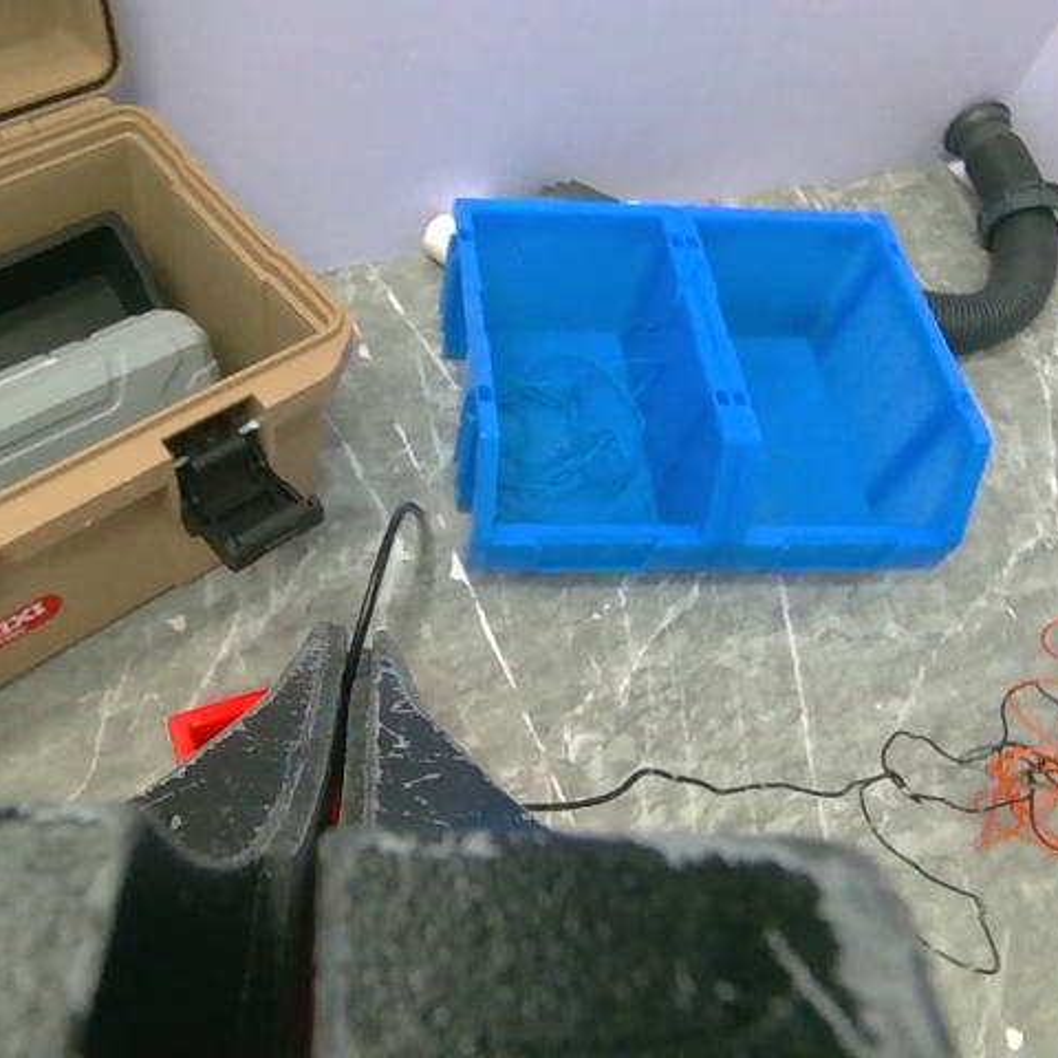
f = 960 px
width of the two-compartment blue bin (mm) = 306
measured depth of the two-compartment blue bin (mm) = 549
